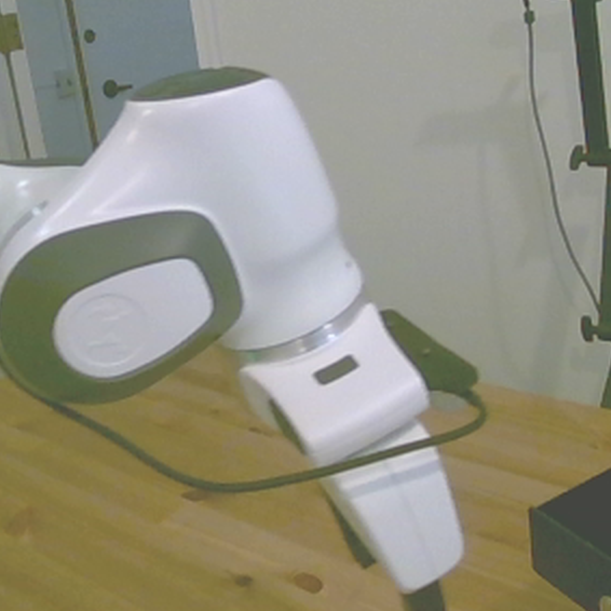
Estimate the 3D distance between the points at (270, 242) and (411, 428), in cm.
11.0
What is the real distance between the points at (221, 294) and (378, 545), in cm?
13.7
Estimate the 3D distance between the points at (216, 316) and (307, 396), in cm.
6.0
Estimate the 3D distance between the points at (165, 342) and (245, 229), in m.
0.063
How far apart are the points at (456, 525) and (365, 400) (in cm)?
7.5
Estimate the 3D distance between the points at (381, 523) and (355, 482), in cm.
2.2
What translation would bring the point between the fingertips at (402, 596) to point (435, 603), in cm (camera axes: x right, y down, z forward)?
0.8, -2.4, -6.2
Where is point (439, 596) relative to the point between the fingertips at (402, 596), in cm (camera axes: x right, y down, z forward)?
1.1, -2.8, -6.2
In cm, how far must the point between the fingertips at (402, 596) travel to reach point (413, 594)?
7.9
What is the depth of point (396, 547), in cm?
39.1
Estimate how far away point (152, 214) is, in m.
0.378
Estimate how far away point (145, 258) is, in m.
0.367
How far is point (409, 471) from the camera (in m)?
0.391
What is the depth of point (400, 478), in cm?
38.9
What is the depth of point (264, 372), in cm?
42.0
